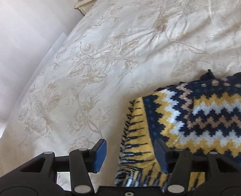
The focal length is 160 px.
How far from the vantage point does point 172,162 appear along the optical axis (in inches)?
3.43

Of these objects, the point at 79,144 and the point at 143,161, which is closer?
the point at 143,161

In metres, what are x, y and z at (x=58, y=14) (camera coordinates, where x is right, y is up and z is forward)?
(-0.625, 0.829, 1.330)

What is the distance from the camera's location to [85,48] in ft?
1.688

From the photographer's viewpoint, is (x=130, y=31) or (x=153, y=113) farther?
(x=130, y=31)

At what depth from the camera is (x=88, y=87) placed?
39.3cm

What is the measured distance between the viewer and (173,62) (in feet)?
0.978

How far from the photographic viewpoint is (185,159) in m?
0.077

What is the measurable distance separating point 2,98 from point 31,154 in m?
0.986

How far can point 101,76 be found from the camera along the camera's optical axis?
0.392 meters

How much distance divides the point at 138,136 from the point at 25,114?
1.438ft

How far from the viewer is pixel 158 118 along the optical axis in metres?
0.219

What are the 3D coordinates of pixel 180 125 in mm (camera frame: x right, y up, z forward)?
(81, -37, 203)

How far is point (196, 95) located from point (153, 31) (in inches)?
9.62

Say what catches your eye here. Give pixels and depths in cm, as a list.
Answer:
- nightstand [87, 3]: 135.5 cm

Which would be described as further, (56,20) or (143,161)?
(56,20)

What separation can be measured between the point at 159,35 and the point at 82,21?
0.485m

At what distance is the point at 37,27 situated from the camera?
1.187 meters
